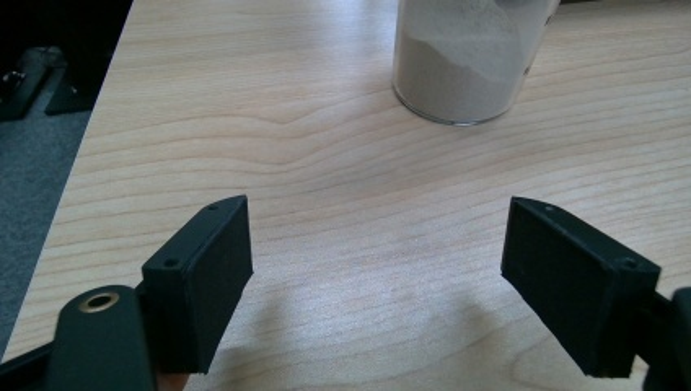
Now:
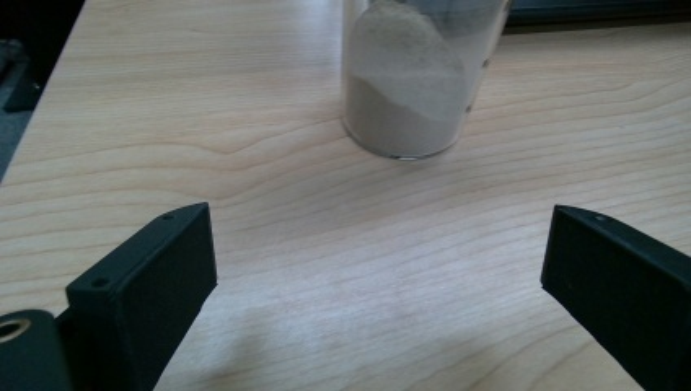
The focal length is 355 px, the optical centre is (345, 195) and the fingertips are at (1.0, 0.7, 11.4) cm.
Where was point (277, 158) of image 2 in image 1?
[334, 126]
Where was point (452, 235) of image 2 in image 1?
[510, 196]
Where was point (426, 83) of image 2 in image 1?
[481, 48]
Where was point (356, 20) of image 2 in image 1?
out of view
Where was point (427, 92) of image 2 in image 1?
[483, 56]
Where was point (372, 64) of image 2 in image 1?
[428, 28]
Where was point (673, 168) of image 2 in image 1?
out of view
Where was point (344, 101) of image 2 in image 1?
[396, 71]
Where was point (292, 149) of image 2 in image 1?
[347, 117]
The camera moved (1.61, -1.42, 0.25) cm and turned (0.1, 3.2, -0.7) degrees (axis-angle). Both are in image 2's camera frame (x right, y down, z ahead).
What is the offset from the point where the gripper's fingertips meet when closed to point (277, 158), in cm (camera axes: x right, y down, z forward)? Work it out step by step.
In image 1: (334, 126)
Lens distortion: small
Without the rotation = (334, 126) rotated by (-0.1, -3.2, 0.7) degrees = (315, 126)
Disparity in x = 315 - 277 = 38 px
Pixels from centre = 315 - 345 = -30 px
Depth = (focal length × move right - pixels from centre × move ahead) / disparity = (355 × 1.61 - (-30) × 0.25) / 38 = (571.55 - (-7.5)) / 38 = 579.05 / 38 = 15.2 cm
Right of the camera = (x - centre x) × depth / focal length = (277 - 345) × 15.2 / 355 = -2.9 cm
Down from the camera = (y - centre y) × depth / focal length = (158 - 195) × 15.2 / 355 = -1.6 cm
Offset = (right, down, depth) - fingertips = (-2.9, -1.6, 15.2) - (1.0, 0.7, 11.4) = (-3.9, -2.3, 3.8) cm
Between the fingers? no
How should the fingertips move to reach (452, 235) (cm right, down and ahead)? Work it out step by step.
In image 1: (510, 196)
Lens distortion: small
Without the rotation = (510, 196) rotated by (-0.1, -3.2, 0.7) degrees = (486, 198)
Disparity in y = 198 - 235 = -37 px
Pixels from centre = 198 - 195 = 3 px
Depth = (focal length × move down - pixels from centre × move ahead) / disparity = (355 × (-1.42) - 3 × 0.25) / (-37) = (-504.1 - 0.75) / (-37) = -504.85 / (-37) = 13.6 cm
Right of the camera = (x - centre x) × depth / focal length = (452 - 345) × 13.6 / 355 = 4.1 cm
Down from the camera = (y - centre y) × depth / focal length = (235 - 195) × 13.6 / 355 = 1.5 cm
Offset = (right, down, depth) - fingertips = (4.1, 1.5, 13.6) - (1.0, 0.7, 11.4) = (3.1, 0.8, 2.2) cm
Between the fingers? no
